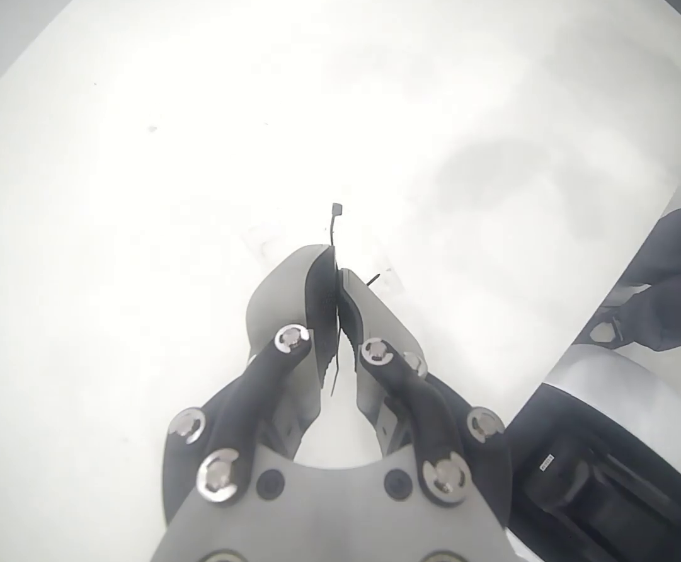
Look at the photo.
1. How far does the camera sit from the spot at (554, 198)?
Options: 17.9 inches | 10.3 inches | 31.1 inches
10.3 inches
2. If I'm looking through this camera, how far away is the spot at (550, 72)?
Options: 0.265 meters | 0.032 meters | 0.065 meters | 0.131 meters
0.265 meters
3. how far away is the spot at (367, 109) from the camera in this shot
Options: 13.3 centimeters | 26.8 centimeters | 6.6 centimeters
26.8 centimeters
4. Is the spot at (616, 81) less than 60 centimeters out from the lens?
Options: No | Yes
Yes
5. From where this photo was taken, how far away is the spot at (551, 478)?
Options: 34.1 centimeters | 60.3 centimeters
60.3 centimeters
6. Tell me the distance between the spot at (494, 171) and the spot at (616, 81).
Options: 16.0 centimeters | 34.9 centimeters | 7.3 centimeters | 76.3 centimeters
16.0 centimeters
